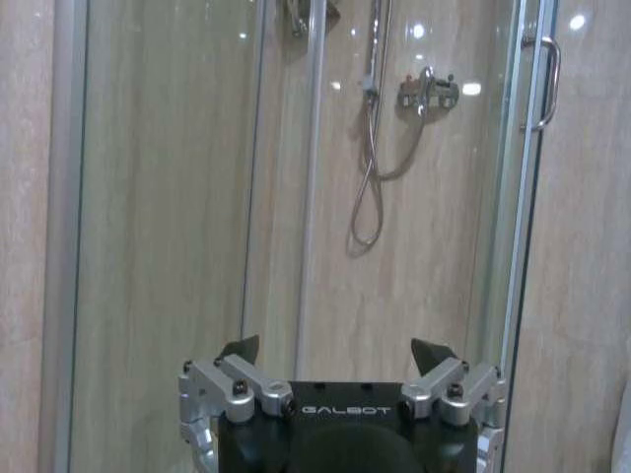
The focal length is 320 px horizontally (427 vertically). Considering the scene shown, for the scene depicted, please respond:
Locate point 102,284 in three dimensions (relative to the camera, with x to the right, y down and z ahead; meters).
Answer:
(-0.416, 0.063, 0.614)

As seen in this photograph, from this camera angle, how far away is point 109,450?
0.64 metres

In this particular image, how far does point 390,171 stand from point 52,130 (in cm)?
93.9

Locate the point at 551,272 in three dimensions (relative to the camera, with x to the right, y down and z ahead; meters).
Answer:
(0.733, 0.076, 1.011)

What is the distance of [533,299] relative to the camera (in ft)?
3.34

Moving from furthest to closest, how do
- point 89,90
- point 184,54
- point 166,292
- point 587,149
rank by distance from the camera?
point 587,149
point 184,54
point 166,292
point 89,90

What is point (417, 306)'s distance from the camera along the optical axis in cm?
112.2

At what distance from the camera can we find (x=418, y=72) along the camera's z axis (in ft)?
3.76

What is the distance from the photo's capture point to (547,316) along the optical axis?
1.01 m

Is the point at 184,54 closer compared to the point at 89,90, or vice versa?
the point at 89,90

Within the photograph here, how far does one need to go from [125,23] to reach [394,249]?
899mm

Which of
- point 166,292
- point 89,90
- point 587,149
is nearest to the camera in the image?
point 89,90

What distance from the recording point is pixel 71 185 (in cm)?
56.2

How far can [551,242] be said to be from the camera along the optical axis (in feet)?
3.33

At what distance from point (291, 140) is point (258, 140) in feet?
0.53

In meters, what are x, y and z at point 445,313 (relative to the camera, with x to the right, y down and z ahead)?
(0.428, 0.188, 1.094)

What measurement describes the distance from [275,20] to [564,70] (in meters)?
0.97

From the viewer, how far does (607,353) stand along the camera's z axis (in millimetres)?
963

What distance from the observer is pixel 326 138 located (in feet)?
4.04

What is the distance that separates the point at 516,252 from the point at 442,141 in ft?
1.59

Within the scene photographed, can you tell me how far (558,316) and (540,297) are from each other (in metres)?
0.07

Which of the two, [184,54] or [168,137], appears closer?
[168,137]

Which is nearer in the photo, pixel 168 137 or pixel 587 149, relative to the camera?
pixel 168 137
